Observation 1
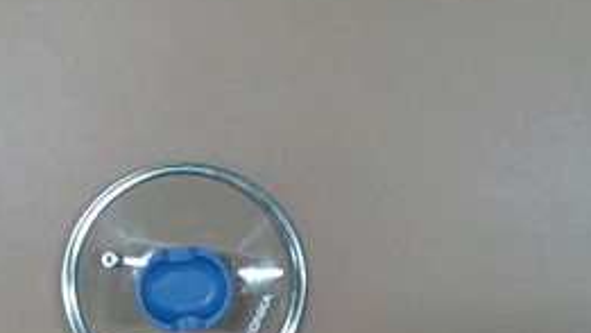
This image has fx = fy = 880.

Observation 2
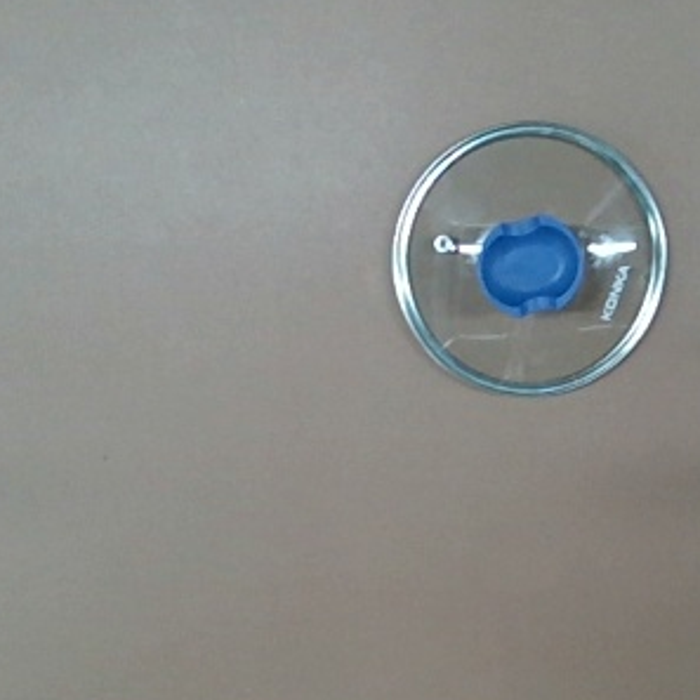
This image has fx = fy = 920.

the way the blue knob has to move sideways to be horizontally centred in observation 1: right.
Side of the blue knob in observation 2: right.
